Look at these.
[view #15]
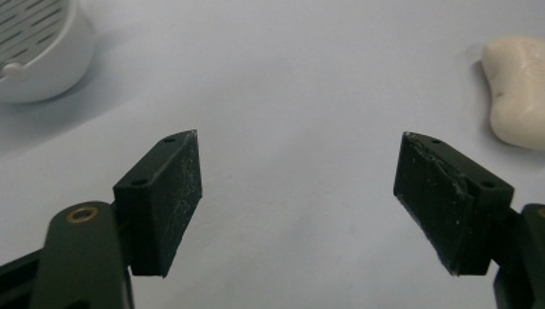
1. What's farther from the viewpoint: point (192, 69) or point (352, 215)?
point (192, 69)
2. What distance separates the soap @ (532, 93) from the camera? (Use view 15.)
7.7 inches
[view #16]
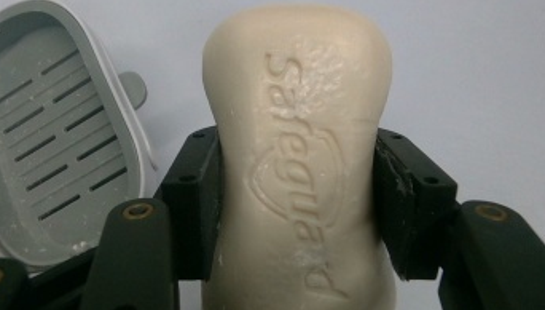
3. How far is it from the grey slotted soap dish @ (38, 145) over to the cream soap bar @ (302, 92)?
6.2 inches
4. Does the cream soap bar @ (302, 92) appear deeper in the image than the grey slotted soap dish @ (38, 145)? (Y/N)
N
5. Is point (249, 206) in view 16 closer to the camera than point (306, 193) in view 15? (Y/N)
Y
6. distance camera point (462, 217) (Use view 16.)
2.7 inches
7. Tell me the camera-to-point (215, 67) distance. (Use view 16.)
3.2 inches
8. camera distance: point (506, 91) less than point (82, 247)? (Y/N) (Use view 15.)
N
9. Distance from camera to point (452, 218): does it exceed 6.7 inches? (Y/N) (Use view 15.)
N
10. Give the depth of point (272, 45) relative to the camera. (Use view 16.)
3.0 inches
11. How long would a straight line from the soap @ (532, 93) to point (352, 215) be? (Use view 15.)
5.7 inches
